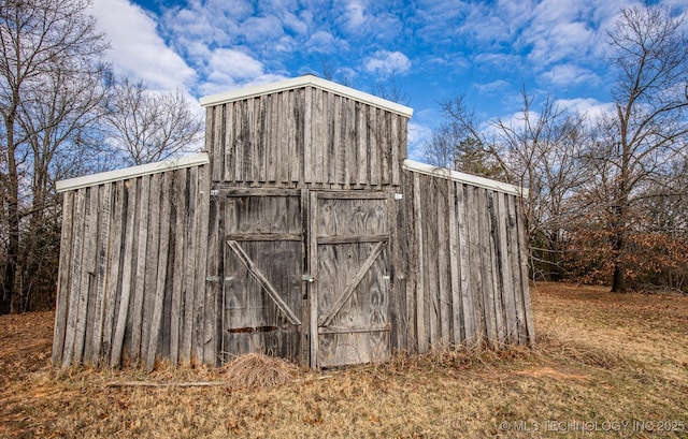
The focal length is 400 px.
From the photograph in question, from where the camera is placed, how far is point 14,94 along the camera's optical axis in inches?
472

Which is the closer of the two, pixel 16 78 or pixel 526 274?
pixel 526 274

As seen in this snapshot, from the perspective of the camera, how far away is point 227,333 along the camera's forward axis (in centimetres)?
545

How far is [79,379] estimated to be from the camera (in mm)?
4969

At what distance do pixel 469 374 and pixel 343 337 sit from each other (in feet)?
5.88

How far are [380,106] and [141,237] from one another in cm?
397

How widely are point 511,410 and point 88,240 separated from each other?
5666 mm

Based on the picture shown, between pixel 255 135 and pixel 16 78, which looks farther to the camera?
pixel 16 78

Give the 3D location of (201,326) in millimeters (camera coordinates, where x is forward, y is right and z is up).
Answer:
(5398, -1943, -1466)

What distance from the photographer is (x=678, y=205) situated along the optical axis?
11.8 meters

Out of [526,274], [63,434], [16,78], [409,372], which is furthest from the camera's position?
[16,78]

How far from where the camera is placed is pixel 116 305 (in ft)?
17.6

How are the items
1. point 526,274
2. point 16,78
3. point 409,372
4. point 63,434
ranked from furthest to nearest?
point 16,78, point 526,274, point 409,372, point 63,434

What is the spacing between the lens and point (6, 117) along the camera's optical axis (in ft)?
39.8

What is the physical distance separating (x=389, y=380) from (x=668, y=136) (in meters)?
13.6

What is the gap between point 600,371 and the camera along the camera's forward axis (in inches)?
219

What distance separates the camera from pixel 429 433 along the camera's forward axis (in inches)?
146

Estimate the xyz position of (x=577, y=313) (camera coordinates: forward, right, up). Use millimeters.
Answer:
(11078, 6545, -2648)

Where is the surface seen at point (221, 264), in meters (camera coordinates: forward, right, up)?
(5.52, -1.70, -0.63)

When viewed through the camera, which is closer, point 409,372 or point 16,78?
point 409,372

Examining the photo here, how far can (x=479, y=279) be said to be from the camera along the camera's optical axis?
20.6ft

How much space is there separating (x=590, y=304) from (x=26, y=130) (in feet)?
63.6

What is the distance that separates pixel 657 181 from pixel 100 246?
1478cm
